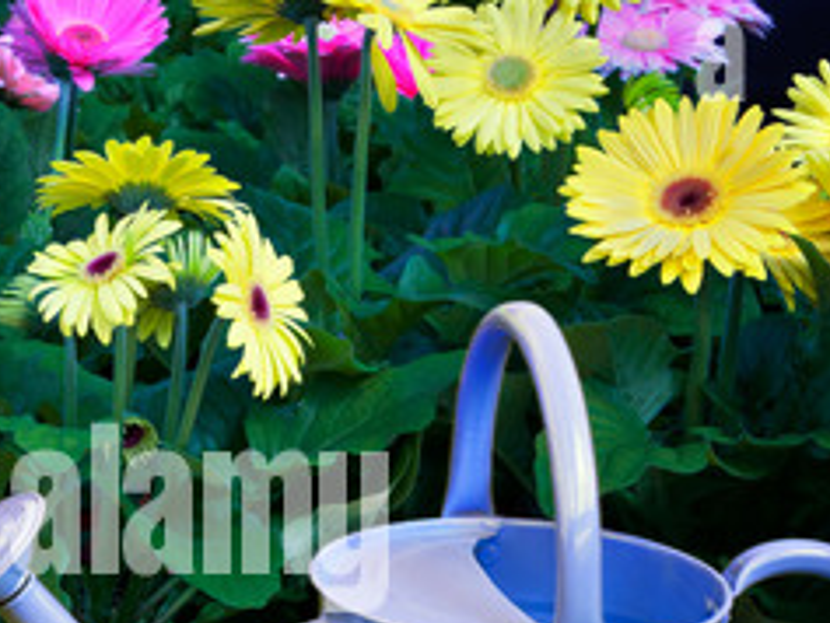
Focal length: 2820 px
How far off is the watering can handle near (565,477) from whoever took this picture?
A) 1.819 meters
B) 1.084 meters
B
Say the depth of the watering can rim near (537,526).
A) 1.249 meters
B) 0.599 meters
A
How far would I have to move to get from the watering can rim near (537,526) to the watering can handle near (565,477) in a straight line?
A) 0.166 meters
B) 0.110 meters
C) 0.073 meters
A
